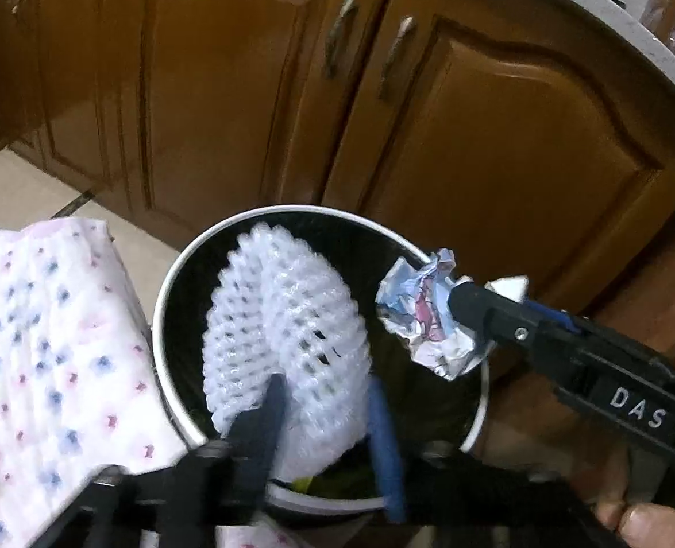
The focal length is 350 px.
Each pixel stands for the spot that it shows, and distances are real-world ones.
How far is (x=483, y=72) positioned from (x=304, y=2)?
0.231 metres

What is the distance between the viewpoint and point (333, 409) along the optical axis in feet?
0.415

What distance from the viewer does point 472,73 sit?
1.126 feet

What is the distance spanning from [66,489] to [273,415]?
0.440ft

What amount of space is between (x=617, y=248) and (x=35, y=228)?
2.162 ft

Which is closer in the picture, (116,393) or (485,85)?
(116,393)

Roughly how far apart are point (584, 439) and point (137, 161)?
1.054 metres

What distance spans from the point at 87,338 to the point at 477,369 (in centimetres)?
24.3

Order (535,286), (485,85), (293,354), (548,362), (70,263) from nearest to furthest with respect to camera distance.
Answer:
(548,362), (293,354), (70,263), (485,85), (535,286)

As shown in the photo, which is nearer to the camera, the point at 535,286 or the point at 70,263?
the point at 70,263

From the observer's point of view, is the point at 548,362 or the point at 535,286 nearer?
the point at 548,362

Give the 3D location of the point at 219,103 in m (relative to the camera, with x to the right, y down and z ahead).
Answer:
(-0.181, -0.271, 0.489)

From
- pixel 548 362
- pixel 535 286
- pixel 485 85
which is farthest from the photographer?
pixel 535 286

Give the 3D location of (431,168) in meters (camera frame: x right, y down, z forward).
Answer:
(0.125, -0.141, 0.448)

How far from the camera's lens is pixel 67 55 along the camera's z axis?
506 mm

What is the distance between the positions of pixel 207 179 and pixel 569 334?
2.064 ft

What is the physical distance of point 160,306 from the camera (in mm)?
165

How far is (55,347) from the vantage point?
0.159 metres

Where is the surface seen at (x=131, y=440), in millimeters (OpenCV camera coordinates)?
(-102, 81, 140)

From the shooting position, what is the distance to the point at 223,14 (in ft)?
1.256

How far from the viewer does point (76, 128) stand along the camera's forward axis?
0.655 meters

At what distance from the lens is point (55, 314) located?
0.171 m

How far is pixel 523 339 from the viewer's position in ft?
0.396
